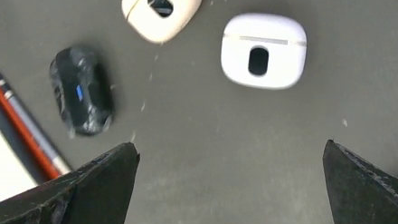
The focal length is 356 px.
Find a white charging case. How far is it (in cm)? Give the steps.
Position in the image: (263, 50)
Opposite edges: (222, 48), (305, 54)
Apparent span = √((305 − 222)² + (54 − 48)²) = 83 px
Real span ≈ 5.2 cm
Distance = focal length × real span / apparent span = 356 × 5.2 / 83 = 22.3 cm
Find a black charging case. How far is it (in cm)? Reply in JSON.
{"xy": [82, 90], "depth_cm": 25.2}
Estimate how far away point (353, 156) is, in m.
0.123
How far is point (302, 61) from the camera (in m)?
0.220
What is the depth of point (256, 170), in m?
0.256
